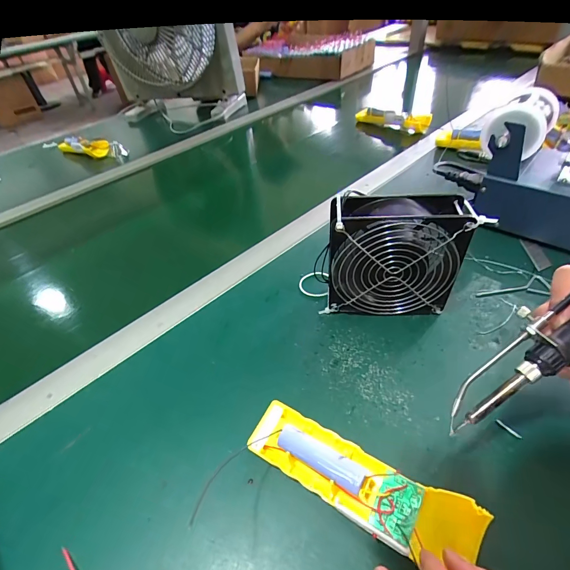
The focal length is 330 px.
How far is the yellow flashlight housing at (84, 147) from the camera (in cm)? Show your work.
Edge pixels: (57, 144), (110, 150)
Real size ≈ 12.7 cm
Size in pixels = √((110 − 57)² + (150 − 144)²) = 53 px
Distance from the camera = focal length × real size ÷ size in pixels = 330 × 12.7 ÷ 53 = 79.1 cm
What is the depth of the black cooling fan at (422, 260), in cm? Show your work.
Edge pixels: (329, 222), (498, 222)
Real size ≈ 16.7 cm
Size in pixels = 498 − 329 = 169 px
Distance from the camera = focal length × real size ÷ size in pixels = 330 × 16.7 ÷ 169 = 32.6 cm
